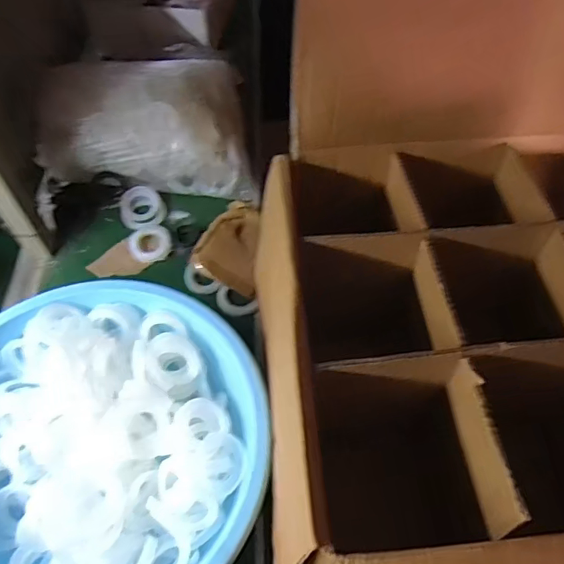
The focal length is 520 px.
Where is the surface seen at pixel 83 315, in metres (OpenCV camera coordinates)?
(-0.236, 0.039, 0.617)

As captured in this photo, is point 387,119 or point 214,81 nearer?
point 387,119

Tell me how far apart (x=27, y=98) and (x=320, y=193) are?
0.511 meters

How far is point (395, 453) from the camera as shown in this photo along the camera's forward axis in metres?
0.463

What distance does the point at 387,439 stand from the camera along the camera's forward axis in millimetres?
468

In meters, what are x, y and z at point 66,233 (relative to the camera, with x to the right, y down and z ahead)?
(-0.347, -0.078, 0.840)

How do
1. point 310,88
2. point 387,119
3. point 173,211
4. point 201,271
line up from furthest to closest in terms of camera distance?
1. point 173,211
2. point 201,271
3. point 387,119
4. point 310,88

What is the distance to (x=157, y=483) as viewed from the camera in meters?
0.569

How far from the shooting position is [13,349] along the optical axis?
1.970ft

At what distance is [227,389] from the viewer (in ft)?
2.001

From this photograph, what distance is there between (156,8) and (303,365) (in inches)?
37.00

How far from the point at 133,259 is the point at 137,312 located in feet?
0.652

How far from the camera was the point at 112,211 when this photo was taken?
2.899ft

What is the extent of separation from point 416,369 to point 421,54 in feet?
0.994

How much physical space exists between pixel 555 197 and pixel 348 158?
0.325 meters

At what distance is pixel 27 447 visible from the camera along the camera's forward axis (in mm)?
579

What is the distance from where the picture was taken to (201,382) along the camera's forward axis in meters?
0.608

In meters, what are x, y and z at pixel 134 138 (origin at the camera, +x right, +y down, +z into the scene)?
(-0.234, -0.228, 0.826)

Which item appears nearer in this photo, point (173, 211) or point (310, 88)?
point (310, 88)

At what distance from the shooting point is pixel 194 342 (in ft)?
2.020

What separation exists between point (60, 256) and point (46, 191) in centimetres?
14.2

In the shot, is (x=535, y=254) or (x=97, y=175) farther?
(x=97, y=175)

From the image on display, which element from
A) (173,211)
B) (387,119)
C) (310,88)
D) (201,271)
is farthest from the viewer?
(173,211)
